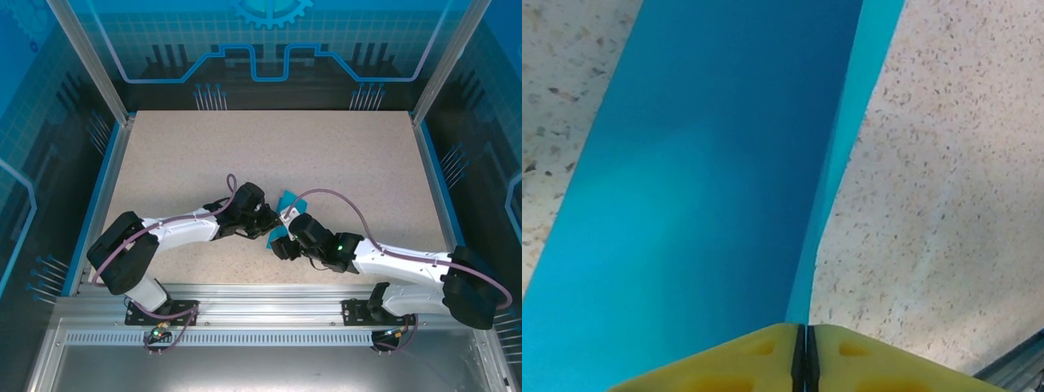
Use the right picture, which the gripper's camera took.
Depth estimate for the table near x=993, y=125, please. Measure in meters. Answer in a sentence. Relative to the camera, the table near x=993, y=125 sits at a depth of 0.281 meters.
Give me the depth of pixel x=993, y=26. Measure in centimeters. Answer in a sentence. Pixel x=993, y=26 lies at roughly 24.2 centimeters from the camera.
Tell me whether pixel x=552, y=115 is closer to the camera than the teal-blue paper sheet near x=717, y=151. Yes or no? yes
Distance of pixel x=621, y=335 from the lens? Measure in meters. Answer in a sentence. Along the camera's viewing axis, pixel x=621, y=335 is 0.148 meters out.
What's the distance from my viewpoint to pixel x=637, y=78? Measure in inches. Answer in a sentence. From where the picture was taken, pixel x=637, y=78 is about 4.9 inches away.
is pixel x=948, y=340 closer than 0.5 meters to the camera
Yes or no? yes
